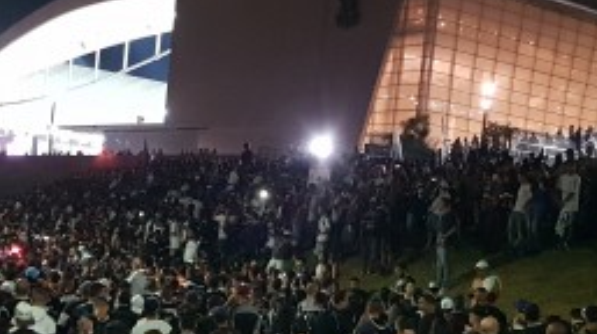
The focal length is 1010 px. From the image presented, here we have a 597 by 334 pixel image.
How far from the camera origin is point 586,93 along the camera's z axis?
45018 mm

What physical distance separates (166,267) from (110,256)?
1.30m

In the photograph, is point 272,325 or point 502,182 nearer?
point 272,325

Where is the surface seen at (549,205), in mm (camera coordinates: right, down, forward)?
(4598, 731, 19226)

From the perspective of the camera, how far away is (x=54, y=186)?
35.9 metres

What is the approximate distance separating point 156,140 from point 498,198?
1064 inches

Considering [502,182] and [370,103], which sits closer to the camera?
[502,182]

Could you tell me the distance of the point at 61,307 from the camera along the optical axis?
12280mm

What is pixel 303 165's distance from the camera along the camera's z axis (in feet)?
83.3

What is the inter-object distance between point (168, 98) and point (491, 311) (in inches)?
1390

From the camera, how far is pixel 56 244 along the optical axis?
72.8 feet

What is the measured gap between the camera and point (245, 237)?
22.3 metres

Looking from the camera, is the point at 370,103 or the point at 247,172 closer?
the point at 247,172

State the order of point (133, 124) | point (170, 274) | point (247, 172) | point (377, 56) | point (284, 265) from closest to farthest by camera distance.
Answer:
point (170, 274) → point (284, 265) → point (247, 172) → point (377, 56) → point (133, 124)

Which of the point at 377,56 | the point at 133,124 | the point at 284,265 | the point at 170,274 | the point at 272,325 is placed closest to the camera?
the point at 272,325

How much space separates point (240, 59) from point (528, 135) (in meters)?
15.9

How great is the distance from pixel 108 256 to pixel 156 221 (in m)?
4.08

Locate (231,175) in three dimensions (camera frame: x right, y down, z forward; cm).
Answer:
(-173, 21, 2580)

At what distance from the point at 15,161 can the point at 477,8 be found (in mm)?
20280

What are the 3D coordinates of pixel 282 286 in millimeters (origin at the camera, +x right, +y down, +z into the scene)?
(-261, 1913, 16095)

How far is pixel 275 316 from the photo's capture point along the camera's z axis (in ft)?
41.5

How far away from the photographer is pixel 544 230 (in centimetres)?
1939

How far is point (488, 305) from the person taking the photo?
10.8 meters
